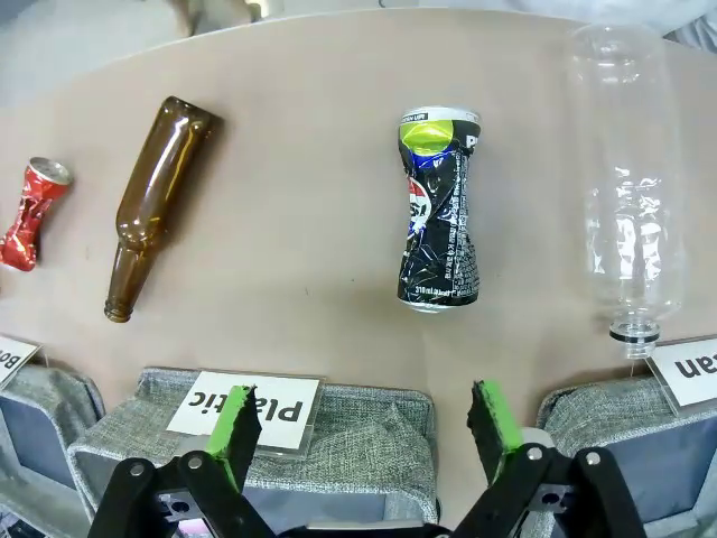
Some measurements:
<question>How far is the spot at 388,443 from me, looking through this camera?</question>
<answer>I'd say 11.0in.</answer>
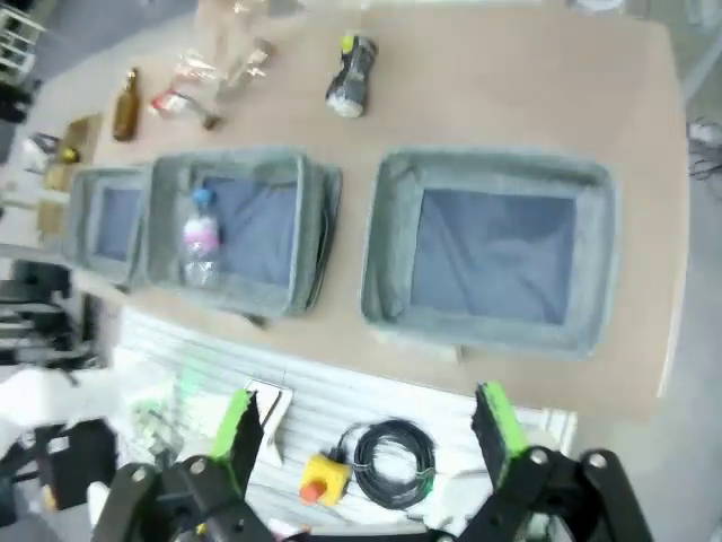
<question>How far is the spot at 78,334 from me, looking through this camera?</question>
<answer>I'd say 77.7in.</answer>
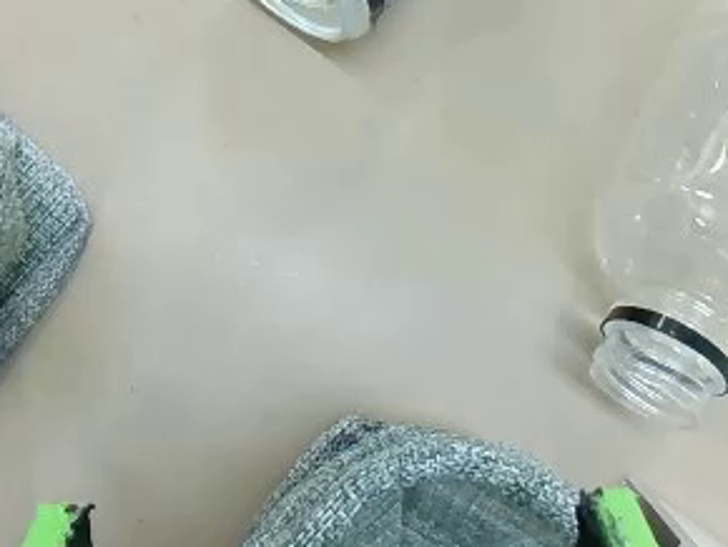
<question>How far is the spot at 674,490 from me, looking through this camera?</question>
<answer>I'd say 11.3in.</answer>
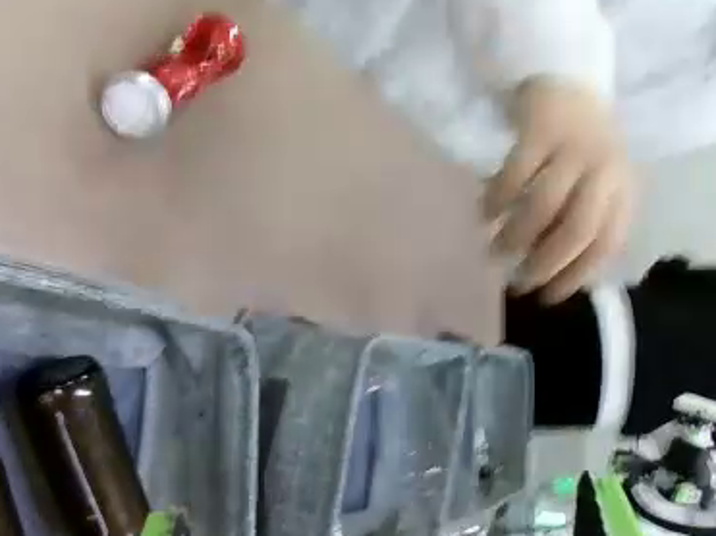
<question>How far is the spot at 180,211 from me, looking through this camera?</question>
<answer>I'd say 20.1in.</answer>
